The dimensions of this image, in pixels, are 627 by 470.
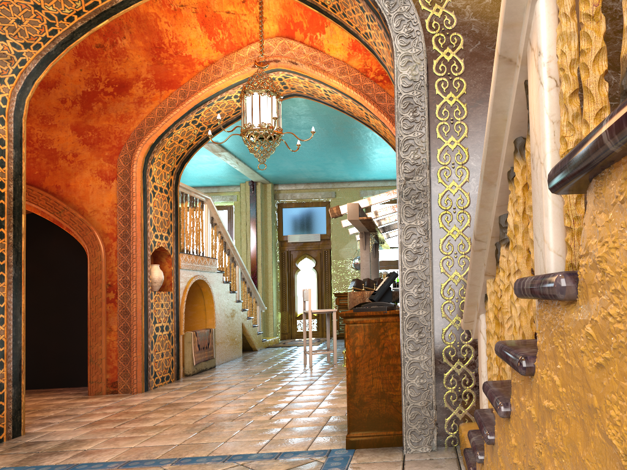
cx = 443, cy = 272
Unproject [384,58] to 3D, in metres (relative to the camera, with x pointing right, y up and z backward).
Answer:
(-0.54, 1.98, -4.84)

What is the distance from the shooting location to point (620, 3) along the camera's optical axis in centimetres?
409

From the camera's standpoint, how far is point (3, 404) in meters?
4.65

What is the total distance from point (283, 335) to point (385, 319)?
38.2ft

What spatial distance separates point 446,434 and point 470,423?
199mm

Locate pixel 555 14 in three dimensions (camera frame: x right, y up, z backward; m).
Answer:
(0.29, 0.67, -1.36)

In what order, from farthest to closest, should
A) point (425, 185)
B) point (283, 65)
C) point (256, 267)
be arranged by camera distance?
point (256, 267), point (283, 65), point (425, 185)

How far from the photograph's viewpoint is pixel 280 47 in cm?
702

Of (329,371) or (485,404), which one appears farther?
(329,371)

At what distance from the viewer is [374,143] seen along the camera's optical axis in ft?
36.9

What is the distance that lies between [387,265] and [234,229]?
4458 mm

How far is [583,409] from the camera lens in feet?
2.90

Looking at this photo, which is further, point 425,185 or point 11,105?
point 11,105

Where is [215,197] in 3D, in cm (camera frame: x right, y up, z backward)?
(-635, 210, -1473)

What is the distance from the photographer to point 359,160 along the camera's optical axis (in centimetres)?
1263

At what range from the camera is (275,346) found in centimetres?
1275

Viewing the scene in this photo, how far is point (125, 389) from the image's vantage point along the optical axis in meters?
6.92

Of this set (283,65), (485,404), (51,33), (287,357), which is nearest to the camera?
(485,404)

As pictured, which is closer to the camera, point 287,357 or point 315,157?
point 287,357

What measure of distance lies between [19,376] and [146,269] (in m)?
2.52

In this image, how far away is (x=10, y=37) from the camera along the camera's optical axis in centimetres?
451

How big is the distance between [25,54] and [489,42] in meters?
4.20

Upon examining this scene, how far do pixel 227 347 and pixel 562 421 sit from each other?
1013 cm
